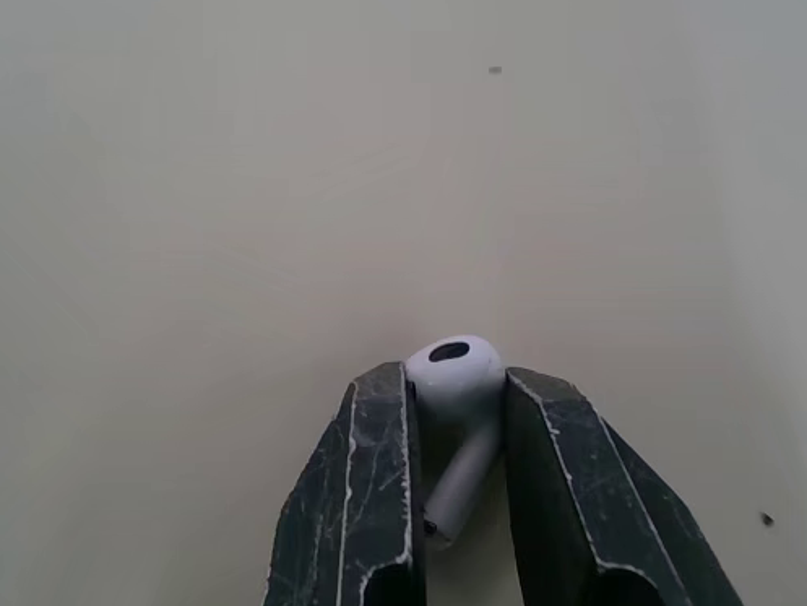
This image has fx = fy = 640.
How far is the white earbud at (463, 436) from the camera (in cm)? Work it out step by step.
Physical size ≈ 2.5 cm
Opposite edges: (451, 338), (472, 506)
Apparent size = √((472 - 451)² + (506 - 338)²) = 169 px
Distance from the camera = focal length × physical size / apparent size = 640 × 2.5 / 169 = 9.5 cm
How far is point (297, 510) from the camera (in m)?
0.065
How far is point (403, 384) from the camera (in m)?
0.086
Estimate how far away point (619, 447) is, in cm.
7.2
